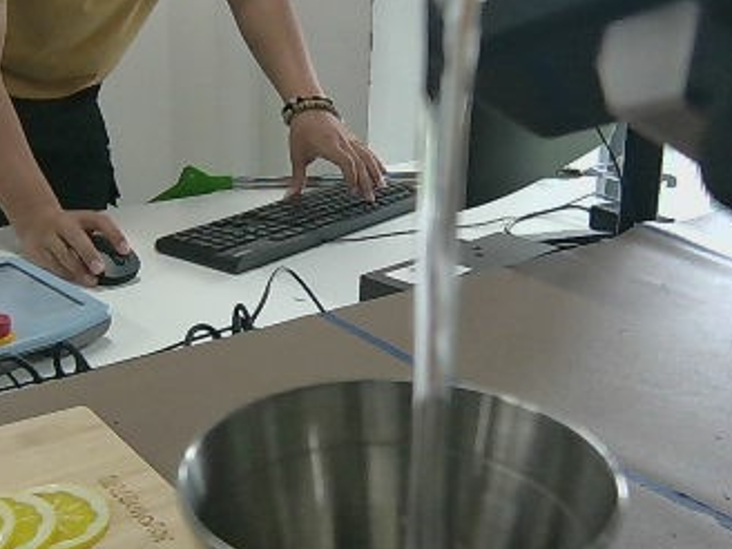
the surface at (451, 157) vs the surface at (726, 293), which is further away The surface at (726, 293)
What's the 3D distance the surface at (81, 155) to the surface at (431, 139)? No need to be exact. 169 cm
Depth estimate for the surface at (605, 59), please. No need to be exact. 12 cm
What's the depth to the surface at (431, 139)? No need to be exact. 14 cm
